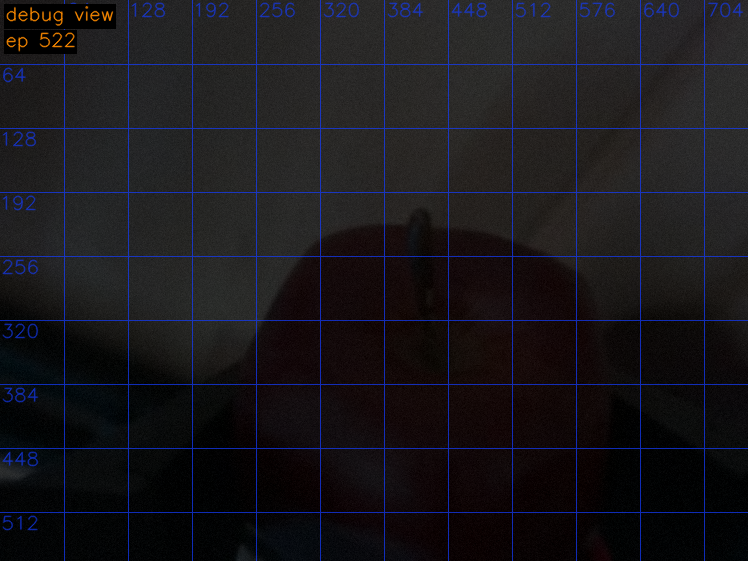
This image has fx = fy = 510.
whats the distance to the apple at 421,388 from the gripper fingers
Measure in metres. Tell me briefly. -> The distance from the fingertips to the apple at 421,388 is 0.032 m.
